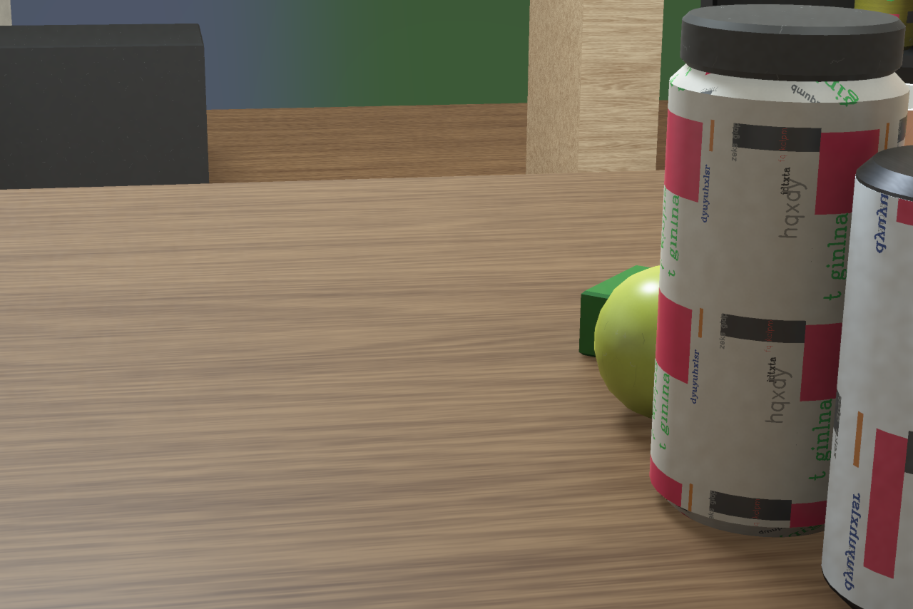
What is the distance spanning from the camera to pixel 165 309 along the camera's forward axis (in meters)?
0.681

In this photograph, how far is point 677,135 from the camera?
44.7 centimetres

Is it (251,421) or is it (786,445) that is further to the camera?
(251,421)

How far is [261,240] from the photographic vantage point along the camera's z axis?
799 millimetres

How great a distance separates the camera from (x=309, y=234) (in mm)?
811

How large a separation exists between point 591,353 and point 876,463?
0.231 metres

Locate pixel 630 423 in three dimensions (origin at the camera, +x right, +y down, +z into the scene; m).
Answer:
(0.063, 0.043, 0.553)

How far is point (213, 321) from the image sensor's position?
665 millimetres

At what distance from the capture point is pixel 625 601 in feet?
1.389

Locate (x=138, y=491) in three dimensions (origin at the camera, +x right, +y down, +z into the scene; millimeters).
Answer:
(-102, 60, 491)

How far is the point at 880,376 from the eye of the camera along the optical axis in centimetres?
39.3

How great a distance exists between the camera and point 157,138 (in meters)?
3.405

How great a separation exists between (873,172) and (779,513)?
11.5cm

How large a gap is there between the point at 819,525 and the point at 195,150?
3076 mm

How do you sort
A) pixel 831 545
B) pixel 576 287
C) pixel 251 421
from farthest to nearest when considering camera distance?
1. pixel 576 287
2. pixel 251 421
3. pixel 831 545

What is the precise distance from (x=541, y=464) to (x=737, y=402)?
0.090m

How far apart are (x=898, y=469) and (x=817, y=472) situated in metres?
0.060

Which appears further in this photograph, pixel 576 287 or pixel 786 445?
pixel 576 287

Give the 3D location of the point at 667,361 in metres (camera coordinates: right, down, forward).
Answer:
(0.064, 0.017, 0.466)

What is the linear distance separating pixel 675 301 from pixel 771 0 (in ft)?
5.883

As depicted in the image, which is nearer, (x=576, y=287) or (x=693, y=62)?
(x=693, y=62)

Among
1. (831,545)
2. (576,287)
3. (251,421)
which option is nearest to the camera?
(831,545)

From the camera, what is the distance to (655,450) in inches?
18.91
